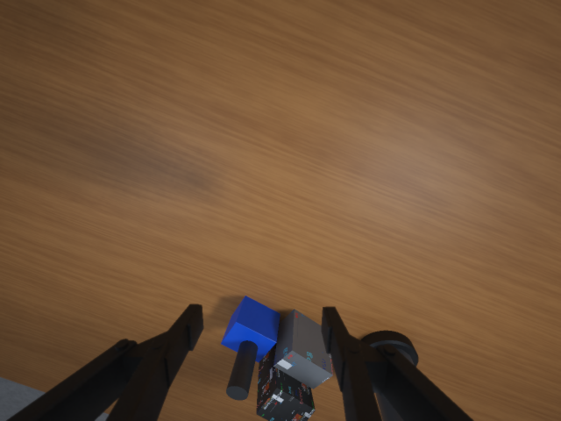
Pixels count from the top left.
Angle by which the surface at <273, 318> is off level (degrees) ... 90
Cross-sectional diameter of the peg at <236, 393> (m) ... 0.03
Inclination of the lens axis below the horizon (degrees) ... 68
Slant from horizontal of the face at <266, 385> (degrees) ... 90
